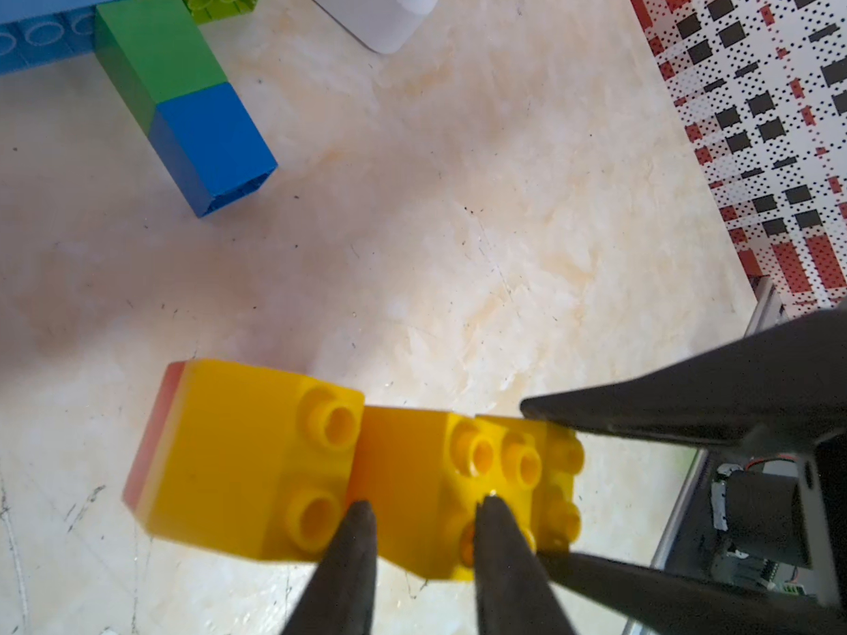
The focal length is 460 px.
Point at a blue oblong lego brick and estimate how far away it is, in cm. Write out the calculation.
Position in the image: (204, 135)
Edges: (167, 170), (252, 121)
Apparent span = √((252 - 167)² + (170 - 121)²) = 98 px
True span ≈ 4.1 cm
Depth = focal length × true span / apparent span = 460 × 4.1 / 98 = 19.2 cm
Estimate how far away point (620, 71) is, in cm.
46.0
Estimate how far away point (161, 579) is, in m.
0.18
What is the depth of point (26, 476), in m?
0.16
